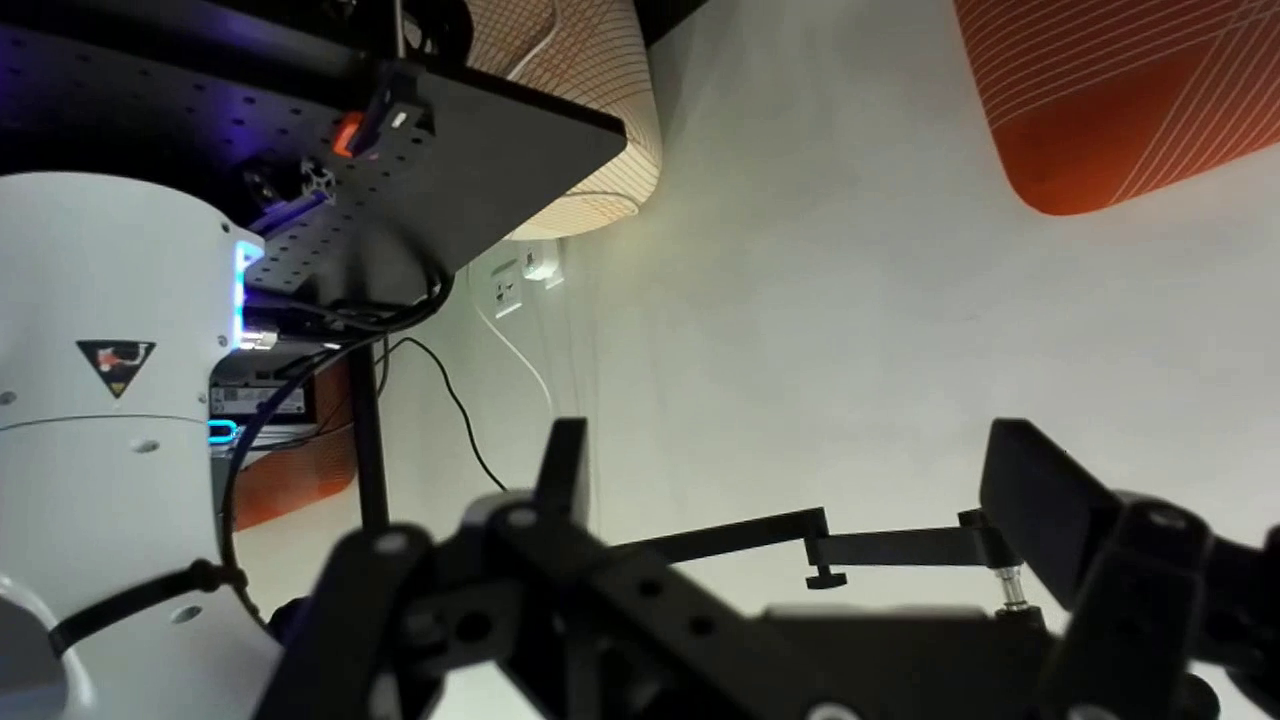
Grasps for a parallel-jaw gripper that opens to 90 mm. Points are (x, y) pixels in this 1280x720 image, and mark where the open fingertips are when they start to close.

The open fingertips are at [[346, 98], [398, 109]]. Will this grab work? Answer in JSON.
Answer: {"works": true}

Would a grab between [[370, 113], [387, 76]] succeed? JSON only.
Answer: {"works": false, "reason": "too_narrow"}

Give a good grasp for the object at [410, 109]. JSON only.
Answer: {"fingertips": [[339, 79], [431, 92]]}

